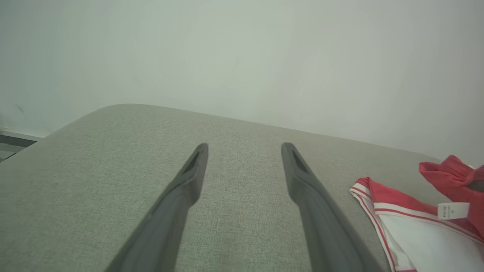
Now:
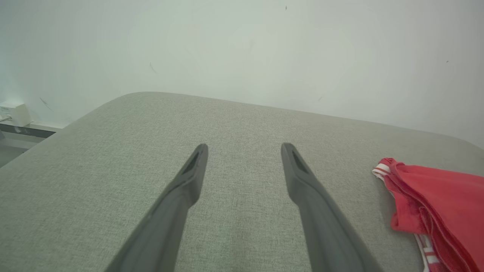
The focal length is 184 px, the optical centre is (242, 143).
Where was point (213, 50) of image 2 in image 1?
[200, 65]
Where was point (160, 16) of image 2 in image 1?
[148, 29]
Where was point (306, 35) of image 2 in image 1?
[290, 56]
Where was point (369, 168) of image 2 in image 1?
[346, 187]
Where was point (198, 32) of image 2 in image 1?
[186, 48]
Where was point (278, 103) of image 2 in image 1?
[263, 118]
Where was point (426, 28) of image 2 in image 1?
[399, 54]
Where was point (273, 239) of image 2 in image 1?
[252, 262]
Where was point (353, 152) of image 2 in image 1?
[332, 171]
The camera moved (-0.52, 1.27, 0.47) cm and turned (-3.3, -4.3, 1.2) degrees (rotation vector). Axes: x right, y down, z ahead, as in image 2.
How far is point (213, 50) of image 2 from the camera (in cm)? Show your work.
Same point in image 1: (200, 65)
Lens distortion: small
With the camera's turn undone = (200, 65) rotated by (3.3, 4.3, -1.2) degrees = (212, 54)
Parallax in y = 54 − 50 = 4 px, too small to triangulate
Estimated depth ≈ 57.3 cm
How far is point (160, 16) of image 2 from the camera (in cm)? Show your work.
Same point in image 1: (148, 29)
Lens distortion: small
With the camera's turn undone = (148, 29) rotated by (3.3, 4.3, -1.2) degrees = (159, 20)
Parallax in y = 20 − 16 = 4 px, too small to triangulate
Estimated depth ≈ 52.6 cm
